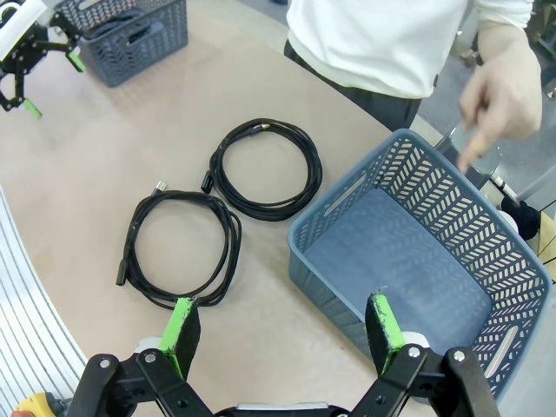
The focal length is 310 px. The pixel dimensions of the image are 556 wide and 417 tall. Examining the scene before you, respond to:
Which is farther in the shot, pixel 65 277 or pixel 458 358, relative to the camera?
pixel 65 277

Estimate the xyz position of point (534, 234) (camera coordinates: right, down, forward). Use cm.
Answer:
(144.3, 11.3, 133.9)

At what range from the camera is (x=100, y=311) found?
36.3 centimetres

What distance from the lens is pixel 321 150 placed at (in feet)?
1.620

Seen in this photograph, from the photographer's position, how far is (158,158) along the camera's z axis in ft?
1.531

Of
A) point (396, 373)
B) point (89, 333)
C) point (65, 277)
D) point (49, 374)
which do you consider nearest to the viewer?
point (396, 373)

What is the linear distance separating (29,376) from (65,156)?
1.417ft

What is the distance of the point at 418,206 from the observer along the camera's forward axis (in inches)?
16.94

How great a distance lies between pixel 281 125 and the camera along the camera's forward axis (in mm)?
492

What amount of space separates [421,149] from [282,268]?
0.237 m

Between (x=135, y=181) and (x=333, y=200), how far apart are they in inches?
11.83

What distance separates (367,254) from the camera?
423mm

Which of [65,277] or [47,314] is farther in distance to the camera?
[47,314]

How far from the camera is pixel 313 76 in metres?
0.571

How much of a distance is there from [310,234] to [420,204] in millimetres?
178

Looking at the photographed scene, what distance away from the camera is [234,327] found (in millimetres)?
373

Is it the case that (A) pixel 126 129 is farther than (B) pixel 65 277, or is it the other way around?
(A) pixel 126 129

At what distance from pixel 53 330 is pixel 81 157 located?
12.71 inches

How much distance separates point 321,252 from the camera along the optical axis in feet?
1.381

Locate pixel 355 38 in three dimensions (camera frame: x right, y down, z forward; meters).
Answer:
(0.132, -0.298, 0.464)

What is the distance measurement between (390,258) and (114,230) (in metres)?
0.397

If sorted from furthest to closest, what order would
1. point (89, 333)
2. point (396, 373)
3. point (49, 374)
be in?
1. point (49, 374)
2. point (89, 333)
3. point (396, 373)

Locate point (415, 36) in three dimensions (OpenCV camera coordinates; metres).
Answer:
(0.218, -0.282, 0.407)
